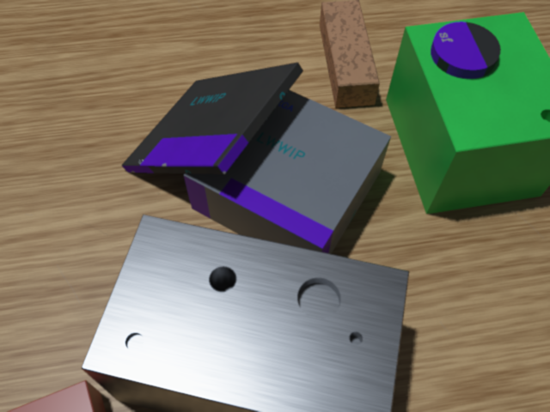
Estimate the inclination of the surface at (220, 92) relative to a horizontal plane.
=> 37 degrees
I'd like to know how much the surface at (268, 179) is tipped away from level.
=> 0 degrees
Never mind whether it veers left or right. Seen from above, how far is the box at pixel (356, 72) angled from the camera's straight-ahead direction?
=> 6 degrees
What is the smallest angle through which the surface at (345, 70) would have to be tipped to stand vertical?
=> 90 degrees
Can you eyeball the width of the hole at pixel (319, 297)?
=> 17 millimeters
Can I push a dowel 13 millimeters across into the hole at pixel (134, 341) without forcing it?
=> no
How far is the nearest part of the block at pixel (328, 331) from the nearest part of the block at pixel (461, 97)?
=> 65 millimeters
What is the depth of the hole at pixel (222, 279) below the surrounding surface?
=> 18 millimeters
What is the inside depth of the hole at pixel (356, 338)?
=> 7 millimeters
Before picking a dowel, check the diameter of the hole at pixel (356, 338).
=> 5 millimeters
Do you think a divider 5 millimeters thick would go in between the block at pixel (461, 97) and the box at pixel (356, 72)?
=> yes
